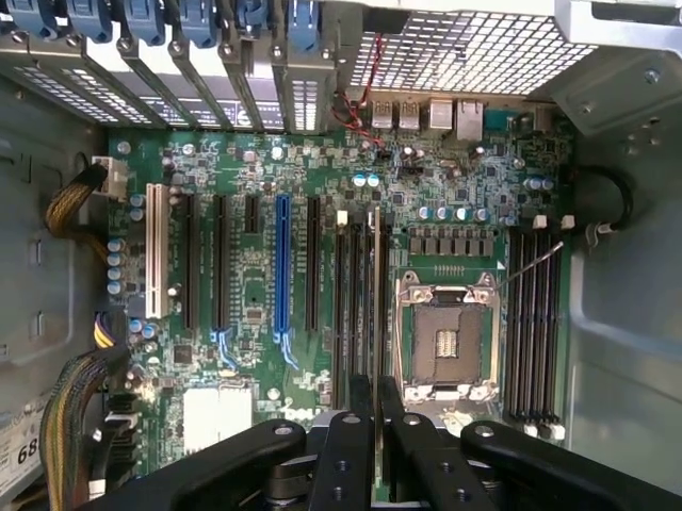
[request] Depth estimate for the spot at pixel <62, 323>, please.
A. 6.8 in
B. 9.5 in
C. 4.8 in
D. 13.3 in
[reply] B. 9.5 in
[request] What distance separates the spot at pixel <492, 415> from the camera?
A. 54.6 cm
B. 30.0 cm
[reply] B. 30.0 cm
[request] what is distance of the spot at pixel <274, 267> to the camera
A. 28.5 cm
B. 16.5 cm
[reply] A. 28.5 cm
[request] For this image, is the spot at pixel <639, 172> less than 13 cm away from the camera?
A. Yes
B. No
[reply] B. No
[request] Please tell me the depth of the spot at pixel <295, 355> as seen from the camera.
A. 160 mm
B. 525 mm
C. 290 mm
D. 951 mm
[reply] C. 290 mm
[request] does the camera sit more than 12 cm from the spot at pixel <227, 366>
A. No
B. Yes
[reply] B. Yes
